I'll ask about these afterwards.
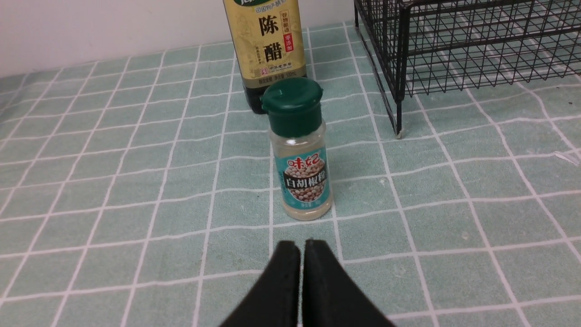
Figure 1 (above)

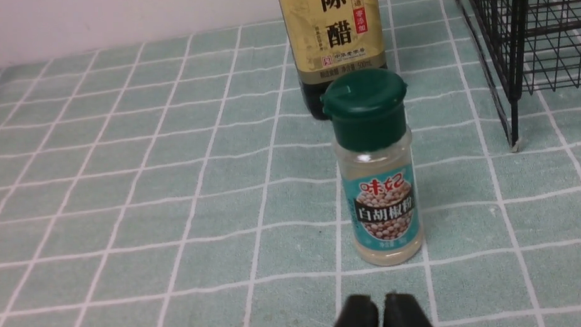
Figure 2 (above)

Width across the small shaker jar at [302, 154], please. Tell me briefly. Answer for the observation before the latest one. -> In reality, the small shaker jar at [302, 154] is 0.035 meters wide.
